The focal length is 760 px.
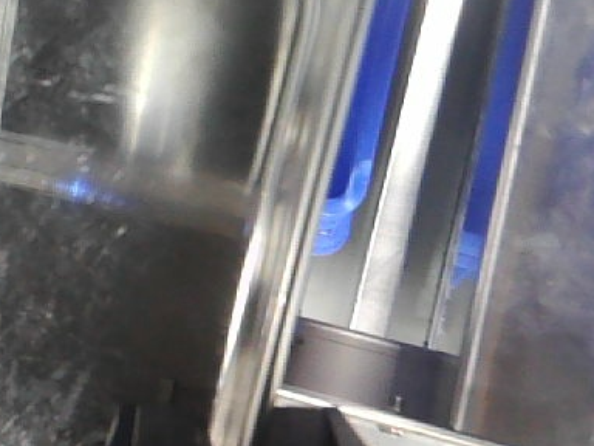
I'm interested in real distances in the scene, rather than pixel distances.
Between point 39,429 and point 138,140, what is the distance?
0.208ft

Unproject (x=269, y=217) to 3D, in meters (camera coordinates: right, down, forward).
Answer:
(-0.005, -0.001, 0.150)

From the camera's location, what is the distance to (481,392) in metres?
0.21

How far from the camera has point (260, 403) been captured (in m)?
0.11

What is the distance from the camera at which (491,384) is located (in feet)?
0.69

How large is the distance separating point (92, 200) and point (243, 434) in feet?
0.23

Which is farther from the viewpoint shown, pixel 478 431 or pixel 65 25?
pixel 478 431

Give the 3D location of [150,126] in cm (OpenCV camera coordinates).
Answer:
(-2.9, -1.9, 15.2)

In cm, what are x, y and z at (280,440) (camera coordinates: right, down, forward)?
(-0.2, 2.8, 9.8)

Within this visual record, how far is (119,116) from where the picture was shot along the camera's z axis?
15.3 cm

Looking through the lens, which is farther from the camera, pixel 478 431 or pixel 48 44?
pixel 478 431

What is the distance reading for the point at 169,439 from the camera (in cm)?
9.5

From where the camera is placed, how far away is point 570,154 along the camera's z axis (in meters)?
0.22

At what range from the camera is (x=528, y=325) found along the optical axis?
0.21 metres

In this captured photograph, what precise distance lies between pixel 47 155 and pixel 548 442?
0.15 m

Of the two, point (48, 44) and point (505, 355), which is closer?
point (48, 44)

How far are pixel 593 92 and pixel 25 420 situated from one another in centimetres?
17.5

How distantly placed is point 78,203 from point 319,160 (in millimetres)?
50

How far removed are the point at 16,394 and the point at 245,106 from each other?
76 mm

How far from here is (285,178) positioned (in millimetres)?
147

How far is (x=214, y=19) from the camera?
153mm
